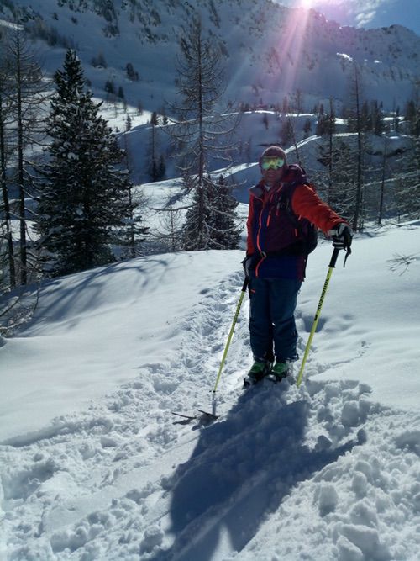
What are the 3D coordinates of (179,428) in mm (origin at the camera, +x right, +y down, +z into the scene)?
(-277, 1334, 3541)

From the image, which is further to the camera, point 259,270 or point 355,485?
point 259,270

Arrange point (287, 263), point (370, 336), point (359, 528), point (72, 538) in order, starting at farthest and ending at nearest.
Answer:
point (370, 336) → point (287, 263) → point (72, 538) → point (359, 528)

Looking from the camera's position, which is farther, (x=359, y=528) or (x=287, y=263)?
(x=287, y=263)

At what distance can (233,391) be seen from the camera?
4062mm

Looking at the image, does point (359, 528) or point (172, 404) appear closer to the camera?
point (359, 528)

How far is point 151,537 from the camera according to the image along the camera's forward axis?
7.64 feet

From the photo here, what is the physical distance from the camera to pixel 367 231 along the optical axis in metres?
23.0

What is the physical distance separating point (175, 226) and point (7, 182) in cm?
1435

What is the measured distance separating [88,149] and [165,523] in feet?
52.6

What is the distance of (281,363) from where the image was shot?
3.89m

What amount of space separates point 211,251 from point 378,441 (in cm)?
1052

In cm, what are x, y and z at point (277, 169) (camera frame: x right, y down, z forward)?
(63, -103, 366)

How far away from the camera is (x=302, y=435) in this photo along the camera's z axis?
3.04 meters

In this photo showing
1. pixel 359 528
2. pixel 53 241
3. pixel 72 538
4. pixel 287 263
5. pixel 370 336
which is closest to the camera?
pixel 359 528

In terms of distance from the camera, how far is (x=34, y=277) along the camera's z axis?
16.9 meters

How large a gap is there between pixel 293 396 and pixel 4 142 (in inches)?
672

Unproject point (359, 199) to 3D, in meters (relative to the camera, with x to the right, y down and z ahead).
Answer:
(9.42, -5.09, 24.78)

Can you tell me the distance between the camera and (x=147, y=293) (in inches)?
362

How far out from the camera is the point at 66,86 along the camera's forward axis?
1781 cm

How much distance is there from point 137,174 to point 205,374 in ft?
222

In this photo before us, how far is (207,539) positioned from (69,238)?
1578 cm

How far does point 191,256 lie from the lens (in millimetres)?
12031
